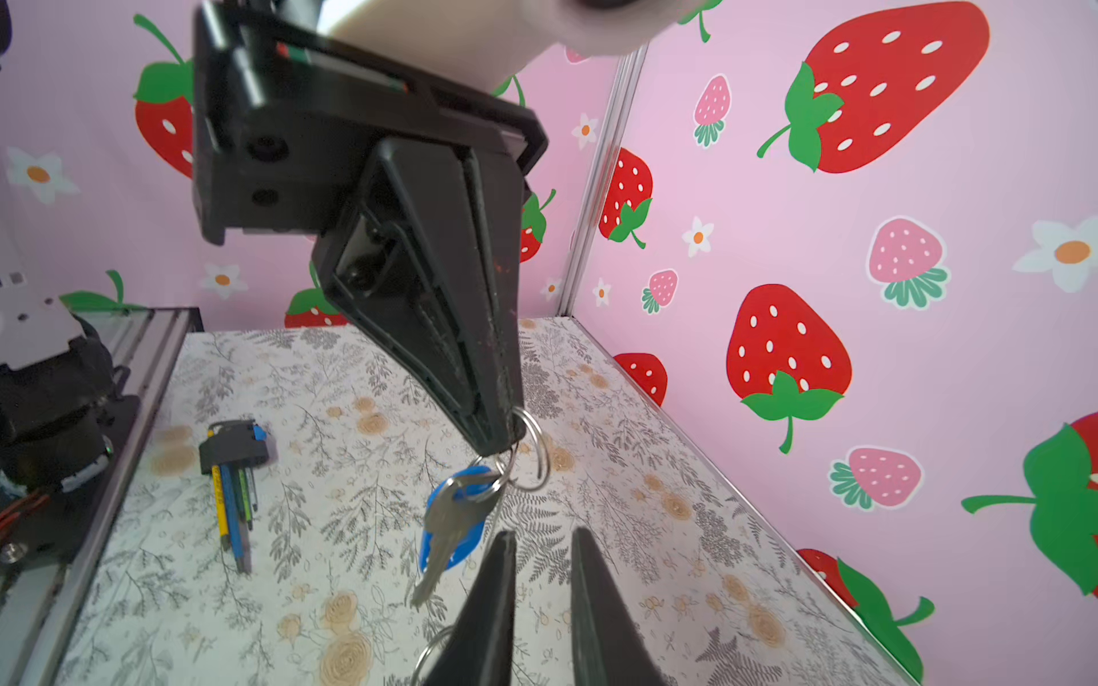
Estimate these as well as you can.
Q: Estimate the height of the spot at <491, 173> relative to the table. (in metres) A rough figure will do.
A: 0.39
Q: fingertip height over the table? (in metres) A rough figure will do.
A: 0.32
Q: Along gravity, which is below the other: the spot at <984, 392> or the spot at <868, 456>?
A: spot at <868, 456>
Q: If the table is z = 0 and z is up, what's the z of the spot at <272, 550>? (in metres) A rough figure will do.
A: 0.00
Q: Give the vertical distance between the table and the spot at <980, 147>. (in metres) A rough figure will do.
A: 0.47
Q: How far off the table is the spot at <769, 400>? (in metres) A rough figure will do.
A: 0.13
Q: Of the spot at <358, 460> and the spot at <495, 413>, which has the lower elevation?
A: spot at <358, 460>
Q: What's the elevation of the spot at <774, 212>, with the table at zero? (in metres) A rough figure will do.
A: 0.35
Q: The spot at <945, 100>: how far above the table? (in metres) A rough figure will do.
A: 0.50
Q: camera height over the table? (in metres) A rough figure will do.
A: 0.41
